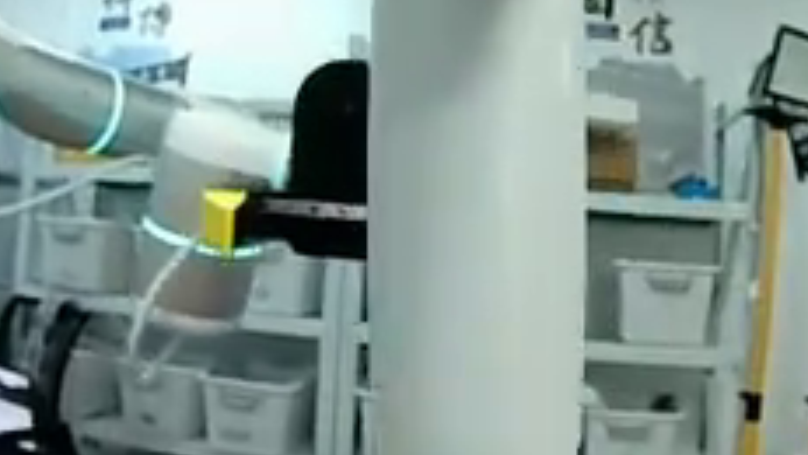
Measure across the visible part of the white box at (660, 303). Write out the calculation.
Real span ~ 26.4 cm
Edge pixels: (622, 301), (713, 306)
Span in pixels = sqrt((713 - 622)**2 + (306 - 301)**2) = 91 px
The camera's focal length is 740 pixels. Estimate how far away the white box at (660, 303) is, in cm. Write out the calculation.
Distance from the camera = focal length * real span / span in pixels = 740 * 26.4 / 91 = 214.7 cm
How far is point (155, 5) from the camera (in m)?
2.773
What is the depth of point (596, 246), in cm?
249.5
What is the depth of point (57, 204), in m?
2.580
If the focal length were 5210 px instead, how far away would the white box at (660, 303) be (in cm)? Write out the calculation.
Distance from the camera = focal length * real span / span in pixels = 5210 * 26.4 / 91 = 1511.5 cm
